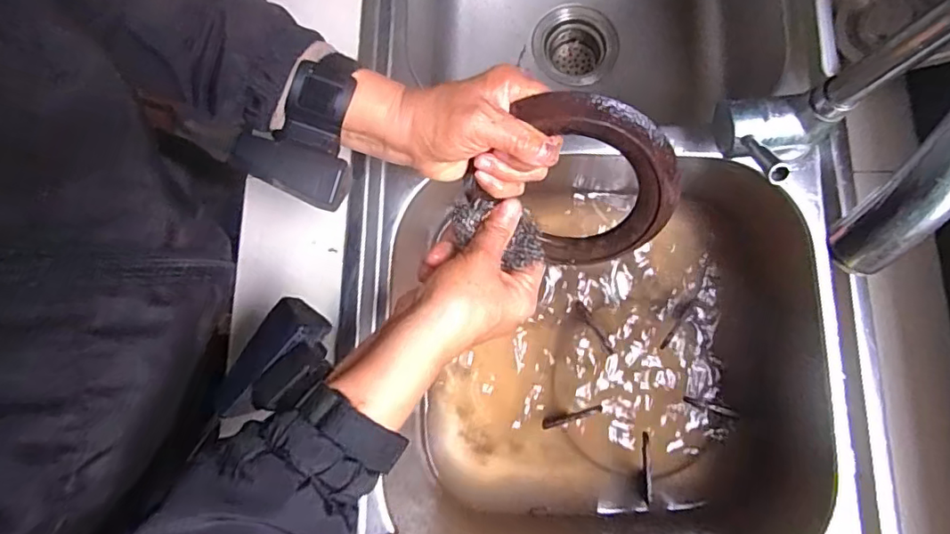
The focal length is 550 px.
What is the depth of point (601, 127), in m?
0.39
